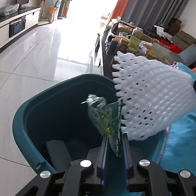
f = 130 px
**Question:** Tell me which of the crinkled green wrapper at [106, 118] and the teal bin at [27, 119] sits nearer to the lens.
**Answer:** the crinkled green wrapper

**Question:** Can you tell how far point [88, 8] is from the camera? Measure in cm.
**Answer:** 301.3 centimetres

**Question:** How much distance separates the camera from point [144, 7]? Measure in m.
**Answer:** 2.687 metres

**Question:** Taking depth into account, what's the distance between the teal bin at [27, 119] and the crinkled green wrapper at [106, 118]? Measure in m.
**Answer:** 0.108 metres

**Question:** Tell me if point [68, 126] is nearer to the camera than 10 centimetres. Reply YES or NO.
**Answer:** NO

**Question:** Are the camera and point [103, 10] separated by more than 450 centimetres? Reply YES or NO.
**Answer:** NO

